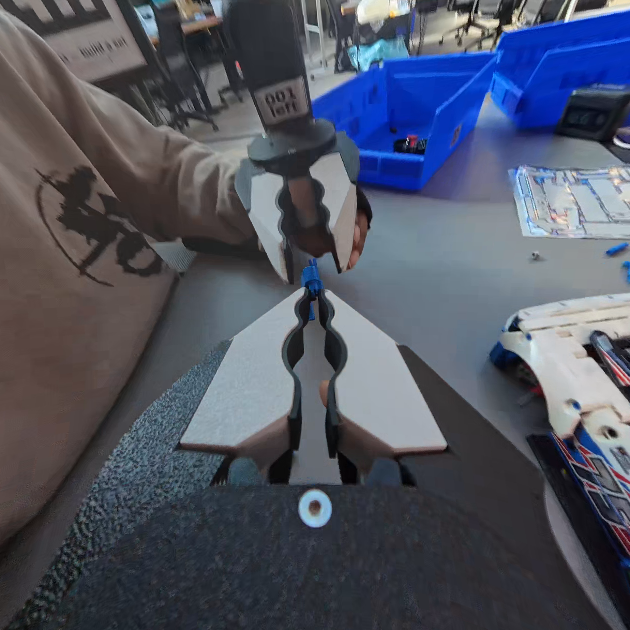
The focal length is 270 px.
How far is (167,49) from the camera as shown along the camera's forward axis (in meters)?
2.578

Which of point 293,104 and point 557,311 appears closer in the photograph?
point 557,311

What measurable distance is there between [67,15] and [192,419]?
0.801 meters

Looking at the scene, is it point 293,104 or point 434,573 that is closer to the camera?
point 434,573

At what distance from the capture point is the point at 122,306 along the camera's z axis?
0.899 ft

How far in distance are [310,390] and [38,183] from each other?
0.291m

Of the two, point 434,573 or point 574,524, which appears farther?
point 574,524

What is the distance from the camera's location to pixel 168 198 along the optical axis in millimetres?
365

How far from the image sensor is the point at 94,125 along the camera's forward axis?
0.969 feet

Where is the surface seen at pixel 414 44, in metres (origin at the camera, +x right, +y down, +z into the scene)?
(1.258, -3.419, 3.473)

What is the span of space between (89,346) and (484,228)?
43.1cm

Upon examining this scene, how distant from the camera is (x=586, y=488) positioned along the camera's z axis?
0.155m

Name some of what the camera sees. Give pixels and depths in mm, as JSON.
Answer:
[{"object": "small blue L-shaped lego beam", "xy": [310, 275], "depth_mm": 148}, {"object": "sticker sheet", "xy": [577, 205], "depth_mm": 329}]

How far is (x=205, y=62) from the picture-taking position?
4.182 m

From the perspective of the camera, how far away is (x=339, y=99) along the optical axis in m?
0.473

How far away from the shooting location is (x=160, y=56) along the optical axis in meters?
2.533

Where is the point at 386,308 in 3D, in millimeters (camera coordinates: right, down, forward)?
(72, -7, 276)

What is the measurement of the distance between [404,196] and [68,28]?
668 mm
